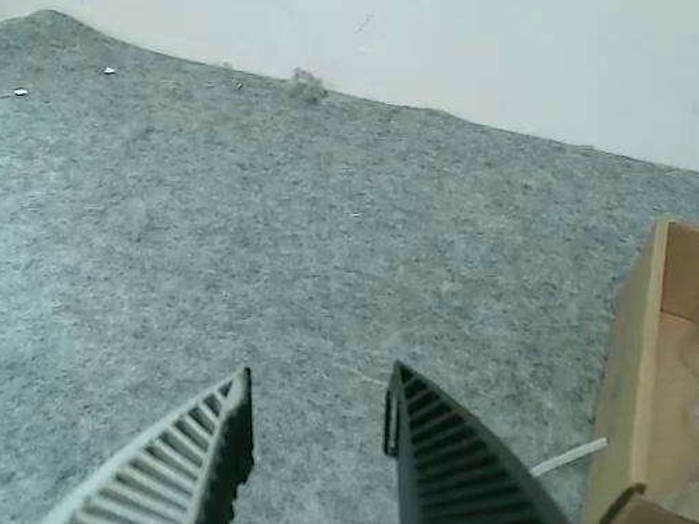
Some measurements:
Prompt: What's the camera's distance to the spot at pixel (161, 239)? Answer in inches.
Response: 12.0 in

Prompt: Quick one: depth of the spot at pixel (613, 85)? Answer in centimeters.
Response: 44.1 cm

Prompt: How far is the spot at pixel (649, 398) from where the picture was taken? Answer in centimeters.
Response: 21.4 cm

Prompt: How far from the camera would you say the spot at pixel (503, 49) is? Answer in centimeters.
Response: 45.0 cm

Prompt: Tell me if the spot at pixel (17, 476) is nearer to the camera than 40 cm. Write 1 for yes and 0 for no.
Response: 1

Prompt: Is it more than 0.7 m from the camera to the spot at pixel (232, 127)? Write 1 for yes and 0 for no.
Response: 0

